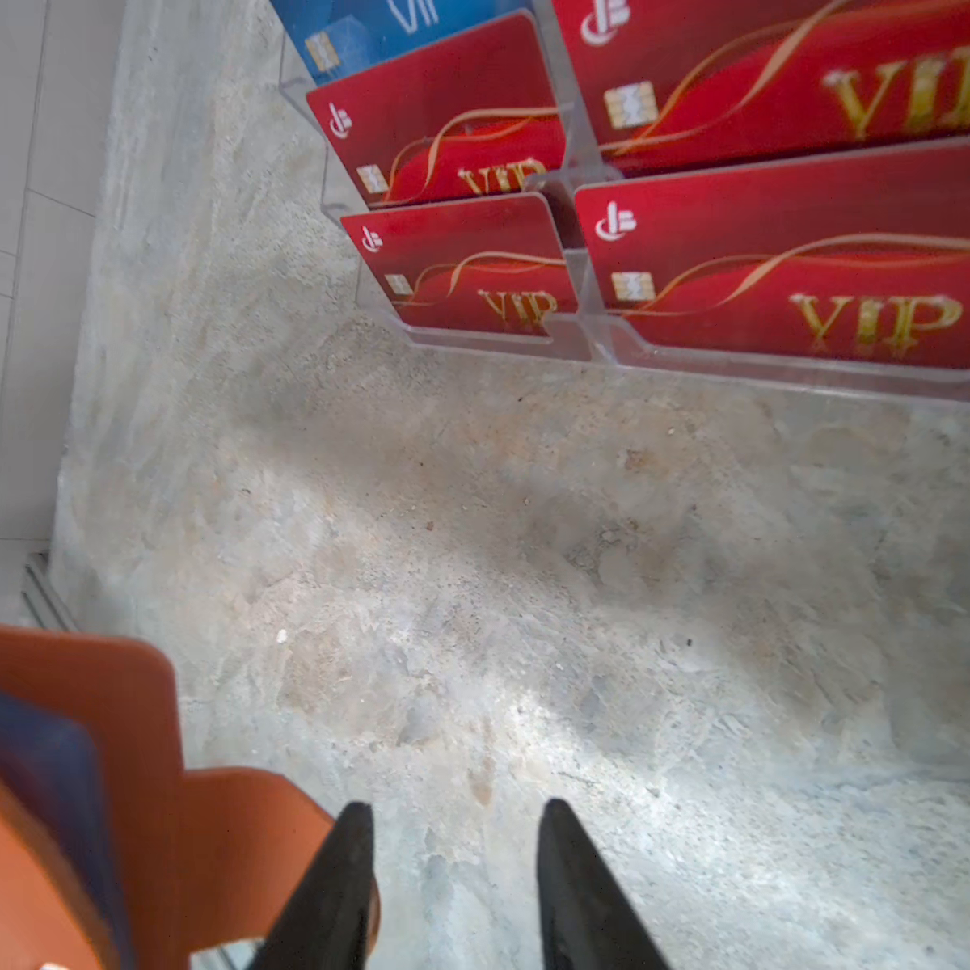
Question: fingertips—the red gold-lettered plastic VIP card @ <875, 254> distance? A rough figure will do.
Answer: About 13 cm

Question: From the wrist camera view, is the blue card @ <347, 35> on the gripper's left side?
Answer: Yes

Question: How much should the hand move in the plane at right angles to the fingers to point right at the red credit card @ <466, 260>? A rough figure will do.
Answer: Right 1 cm and up 8 cm

Question: In the gripper's own coordinates, how far up or down is the blue card @ <347, 35> from its approach axis? A rough figure will do.
Answer: Up 13 cm

